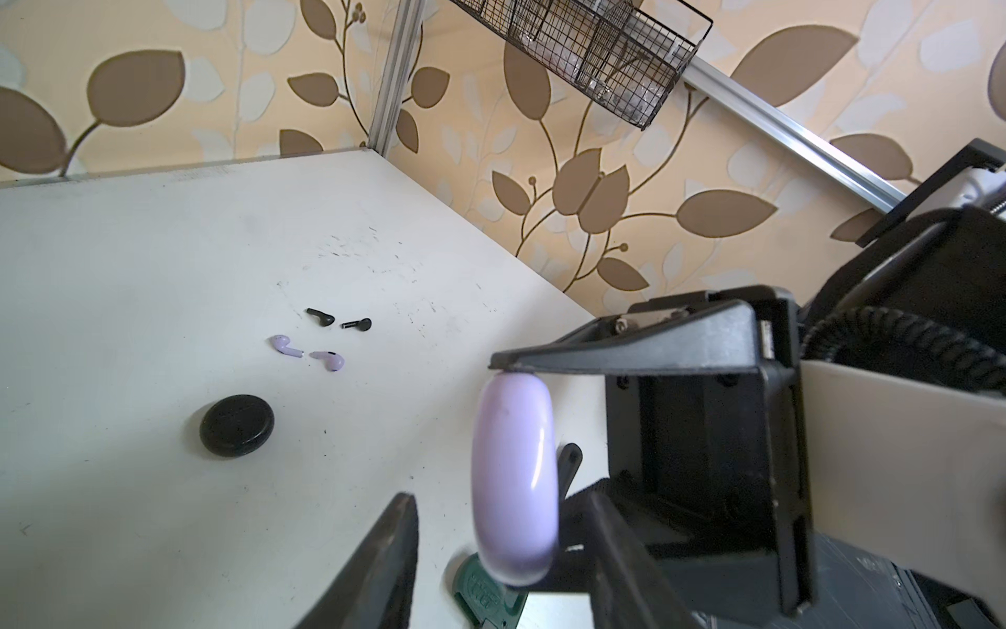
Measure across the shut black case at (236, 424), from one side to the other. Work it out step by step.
True span ≈ 4.8 cm
Edges: (226, 398), (248, 453)
Span in pixels = √((248 − 226)² + (453 − 398)²) = 59 px
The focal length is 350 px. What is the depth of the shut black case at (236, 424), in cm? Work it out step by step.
Distance = focal length × true span ÷ span in pixels = 350 × 4.8 ÷ 59 = 28.5 cm
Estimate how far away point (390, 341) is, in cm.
43.6
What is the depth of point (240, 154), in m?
0.563
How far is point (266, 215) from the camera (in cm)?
48.9
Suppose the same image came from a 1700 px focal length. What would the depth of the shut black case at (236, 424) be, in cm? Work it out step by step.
Distance = focal length × true span ÷ span in pixels = 1700 × 4.8 ÷ 59 = 138.3 cm
